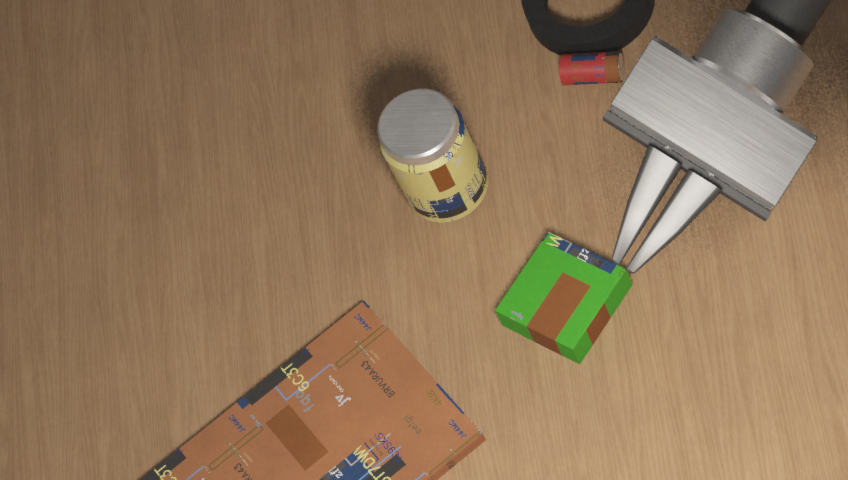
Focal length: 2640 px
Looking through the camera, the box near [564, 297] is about 6.8 feet away.
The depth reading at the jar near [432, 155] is 6.8 feet.
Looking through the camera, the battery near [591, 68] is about 7.2 feet away.
